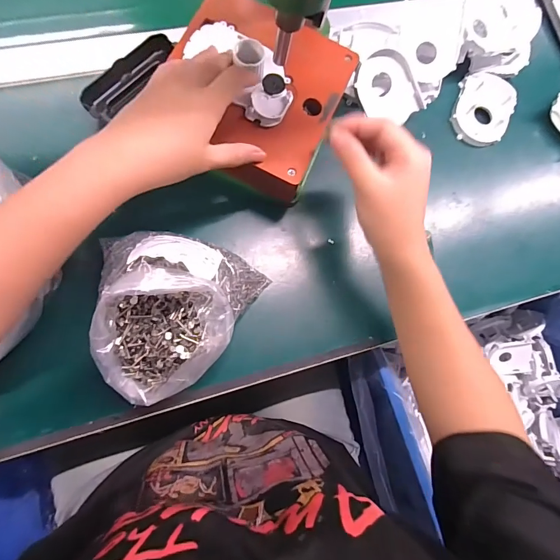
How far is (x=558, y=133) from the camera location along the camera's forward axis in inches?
17.47

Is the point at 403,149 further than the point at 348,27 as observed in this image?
No

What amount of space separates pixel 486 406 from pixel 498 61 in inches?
15.53

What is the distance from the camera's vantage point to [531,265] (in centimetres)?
41.8

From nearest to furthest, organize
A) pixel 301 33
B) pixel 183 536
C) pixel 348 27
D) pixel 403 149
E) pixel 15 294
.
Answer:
pixel 183 536 < pixel 15 294 < pixel 403 149 < pixel 301 33 < pixel 348 27

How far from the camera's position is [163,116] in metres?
0.258

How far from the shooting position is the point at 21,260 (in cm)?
23.5

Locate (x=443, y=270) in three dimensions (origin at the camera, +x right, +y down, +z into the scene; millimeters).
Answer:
(181, -10, 410)

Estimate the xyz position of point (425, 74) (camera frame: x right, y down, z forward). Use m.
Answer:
(0.161, -0.227, 0.408)

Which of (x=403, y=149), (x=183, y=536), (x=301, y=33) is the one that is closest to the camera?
(x=183, y=536)

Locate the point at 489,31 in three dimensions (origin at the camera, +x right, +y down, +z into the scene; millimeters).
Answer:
(236, -279, 417)

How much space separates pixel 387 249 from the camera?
0.951ft

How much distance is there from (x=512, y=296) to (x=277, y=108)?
0.320 meters

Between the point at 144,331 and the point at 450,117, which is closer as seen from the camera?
the point at 144,331

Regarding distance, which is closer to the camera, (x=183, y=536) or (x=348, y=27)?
(x=183, y=536)

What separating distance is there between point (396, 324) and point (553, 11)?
0.475m

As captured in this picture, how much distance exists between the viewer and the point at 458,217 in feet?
1.359

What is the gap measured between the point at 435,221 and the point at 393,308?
0.140 meters

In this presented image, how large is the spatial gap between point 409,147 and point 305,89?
122mm

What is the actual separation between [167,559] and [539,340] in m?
0.740

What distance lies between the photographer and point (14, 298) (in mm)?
241

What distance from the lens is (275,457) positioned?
1.121ft

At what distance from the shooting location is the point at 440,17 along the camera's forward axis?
0.403m
